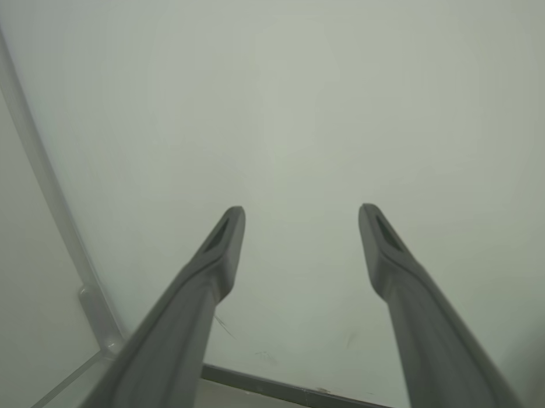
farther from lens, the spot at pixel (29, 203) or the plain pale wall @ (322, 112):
The spot at pixel (29, 203).
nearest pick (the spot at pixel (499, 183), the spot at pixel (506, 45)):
The spot at pixel (506, 45).
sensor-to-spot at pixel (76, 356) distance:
25 in.
